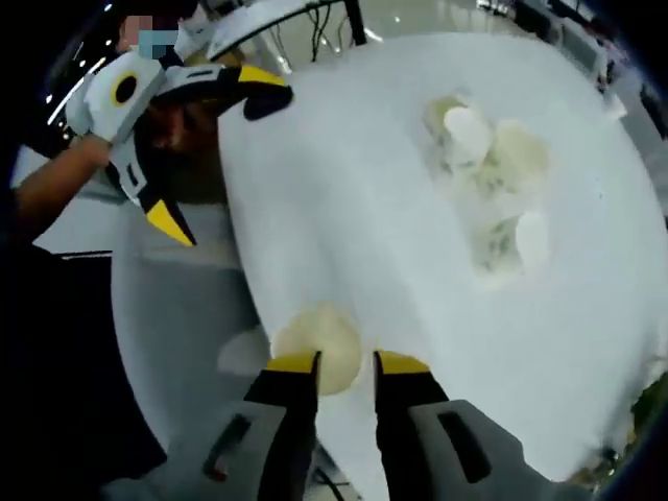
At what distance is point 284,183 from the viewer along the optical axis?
0.285 m

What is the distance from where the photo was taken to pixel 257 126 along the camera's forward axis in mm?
322

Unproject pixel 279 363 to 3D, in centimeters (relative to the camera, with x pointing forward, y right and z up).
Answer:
(8.9, -2.8, -5.1)

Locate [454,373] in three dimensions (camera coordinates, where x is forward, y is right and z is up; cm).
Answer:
(19.6, 12.8, -13.5)

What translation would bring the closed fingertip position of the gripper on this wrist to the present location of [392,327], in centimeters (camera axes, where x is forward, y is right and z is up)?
(9.6, 4.6, -2.5)

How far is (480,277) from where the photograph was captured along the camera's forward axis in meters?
0.210

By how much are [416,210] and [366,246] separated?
7.1cm

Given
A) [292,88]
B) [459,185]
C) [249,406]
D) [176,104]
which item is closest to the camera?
[249,406]

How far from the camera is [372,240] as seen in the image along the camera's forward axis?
0.245m

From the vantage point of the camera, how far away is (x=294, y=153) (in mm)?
290

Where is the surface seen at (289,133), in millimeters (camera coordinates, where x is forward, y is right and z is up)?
(300, -77, 182)

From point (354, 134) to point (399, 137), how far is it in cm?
6.1

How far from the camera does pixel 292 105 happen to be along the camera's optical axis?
30.9cm

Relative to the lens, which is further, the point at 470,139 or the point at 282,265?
the point at 282,265

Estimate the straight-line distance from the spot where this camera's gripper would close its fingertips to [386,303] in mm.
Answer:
109

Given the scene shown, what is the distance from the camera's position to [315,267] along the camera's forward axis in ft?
0.835

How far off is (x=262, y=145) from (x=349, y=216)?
0.631ft

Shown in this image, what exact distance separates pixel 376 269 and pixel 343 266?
3.6 centimetres

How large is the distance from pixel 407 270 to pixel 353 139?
0.185 m

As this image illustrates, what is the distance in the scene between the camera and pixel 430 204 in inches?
9.29

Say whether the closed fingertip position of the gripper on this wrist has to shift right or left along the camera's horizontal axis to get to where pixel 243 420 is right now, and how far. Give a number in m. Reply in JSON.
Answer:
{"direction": "left", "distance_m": 0.040}

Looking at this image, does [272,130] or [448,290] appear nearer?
[448,290]

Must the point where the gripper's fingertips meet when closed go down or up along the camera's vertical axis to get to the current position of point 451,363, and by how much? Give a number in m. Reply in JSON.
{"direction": "down", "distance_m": 0.068}

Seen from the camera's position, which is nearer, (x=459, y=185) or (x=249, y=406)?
(x=249, y=406)

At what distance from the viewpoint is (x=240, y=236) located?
0.288 metres

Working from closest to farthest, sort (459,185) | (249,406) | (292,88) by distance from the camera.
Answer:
(249,406)
(459,185)
(292,88)

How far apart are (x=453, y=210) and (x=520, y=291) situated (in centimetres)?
12.9
